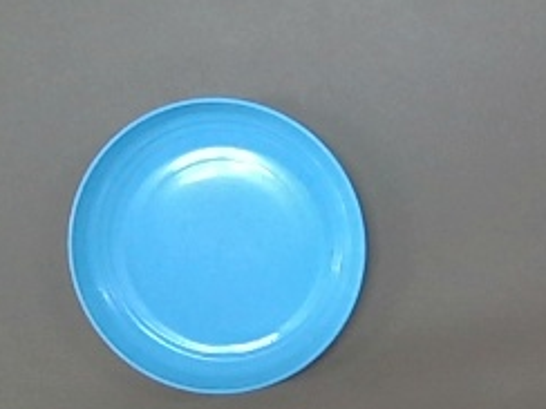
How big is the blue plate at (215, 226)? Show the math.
True span ≈ 19.7 cm
Edge pixels: (70, 245), (365, 245)
Apparent span = 365 − 70 = 295 px
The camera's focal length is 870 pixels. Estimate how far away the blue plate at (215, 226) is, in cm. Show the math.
Depth = focal length × true span / apparent span = 870 × 19.7 / 295 = 58.1 cm
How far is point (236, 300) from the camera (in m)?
0.597
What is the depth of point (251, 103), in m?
0.562
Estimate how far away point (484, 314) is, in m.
0.601
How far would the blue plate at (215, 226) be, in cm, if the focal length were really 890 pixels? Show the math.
Depth = focal length × true span / apparent span = 890 × 19.7 / 295 = 59.4 cm
